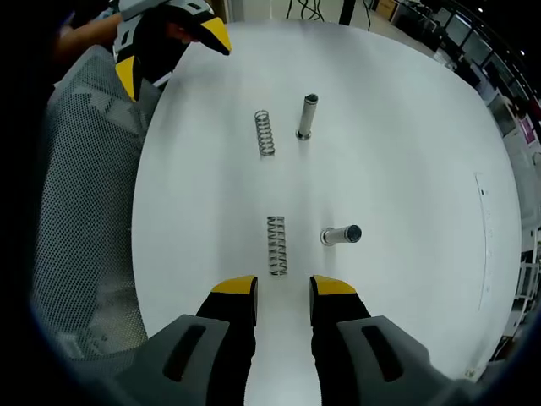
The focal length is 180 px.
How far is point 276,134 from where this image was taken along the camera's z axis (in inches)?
7.24

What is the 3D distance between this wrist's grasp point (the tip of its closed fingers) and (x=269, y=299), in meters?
0.034

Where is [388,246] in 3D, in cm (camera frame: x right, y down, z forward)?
(11.5, 4.6, 15.5)

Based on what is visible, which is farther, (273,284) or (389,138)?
(389,138)

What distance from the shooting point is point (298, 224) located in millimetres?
161

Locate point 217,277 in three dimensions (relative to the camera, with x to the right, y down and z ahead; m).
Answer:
(-0.054, 0.070, 0.148)

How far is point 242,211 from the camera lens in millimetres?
164

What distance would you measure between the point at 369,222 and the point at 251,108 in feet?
0.602

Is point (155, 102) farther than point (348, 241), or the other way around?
point (155, 102)

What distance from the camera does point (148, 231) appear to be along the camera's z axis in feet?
0.518

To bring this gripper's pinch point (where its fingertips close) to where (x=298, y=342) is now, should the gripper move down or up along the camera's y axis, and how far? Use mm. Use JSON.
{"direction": "down", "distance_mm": 74}

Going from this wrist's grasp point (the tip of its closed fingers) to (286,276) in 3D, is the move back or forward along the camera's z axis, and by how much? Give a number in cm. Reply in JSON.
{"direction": "forward", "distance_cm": 2.4}

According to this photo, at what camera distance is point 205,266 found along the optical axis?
15.1 centimetres

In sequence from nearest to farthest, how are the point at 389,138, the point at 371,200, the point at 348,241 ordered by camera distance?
the point at 348,241 → the point at 371,200 → the point at 389,138

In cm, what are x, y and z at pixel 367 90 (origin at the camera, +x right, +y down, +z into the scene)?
(13.6, -16.7, 20.8)

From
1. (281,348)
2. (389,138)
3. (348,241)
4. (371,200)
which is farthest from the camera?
(389,138)

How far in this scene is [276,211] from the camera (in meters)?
0.164

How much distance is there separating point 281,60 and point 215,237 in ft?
0.894

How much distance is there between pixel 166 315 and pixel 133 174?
20.1cm

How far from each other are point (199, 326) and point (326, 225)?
13.4cm

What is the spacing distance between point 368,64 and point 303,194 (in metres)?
0.298

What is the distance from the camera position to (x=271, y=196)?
0.167m

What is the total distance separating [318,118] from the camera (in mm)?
190

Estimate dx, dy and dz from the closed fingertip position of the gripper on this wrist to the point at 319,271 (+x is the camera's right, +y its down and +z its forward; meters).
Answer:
(0.035, 0.001, 0.025)

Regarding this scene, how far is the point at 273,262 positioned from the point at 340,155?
128mm

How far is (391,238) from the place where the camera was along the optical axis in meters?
0.157

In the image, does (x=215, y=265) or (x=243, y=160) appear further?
(x=243, y=160)
